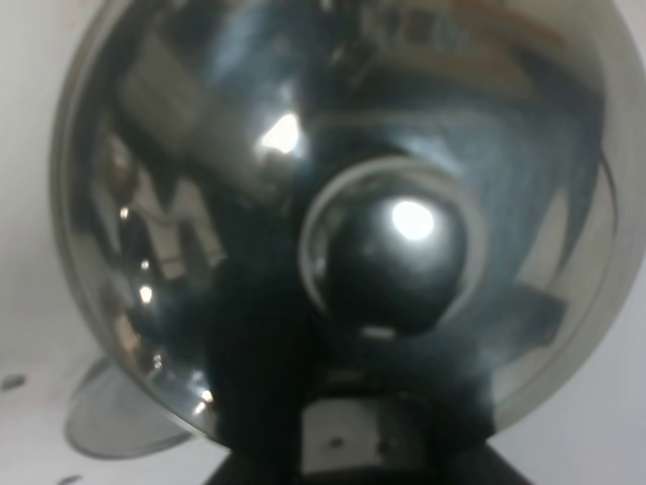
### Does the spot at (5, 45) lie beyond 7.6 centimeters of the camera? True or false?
True.

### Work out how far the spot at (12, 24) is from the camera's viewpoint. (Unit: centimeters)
16.2 centimeters.

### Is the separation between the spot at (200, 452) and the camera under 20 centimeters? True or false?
False.

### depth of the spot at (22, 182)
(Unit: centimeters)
Approximately 19.6 centimeters.

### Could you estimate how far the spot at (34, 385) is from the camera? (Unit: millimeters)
The spot at (34, 385) sits about 269 millimeters away.

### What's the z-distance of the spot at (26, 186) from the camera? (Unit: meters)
Looks like 0.198 meters.

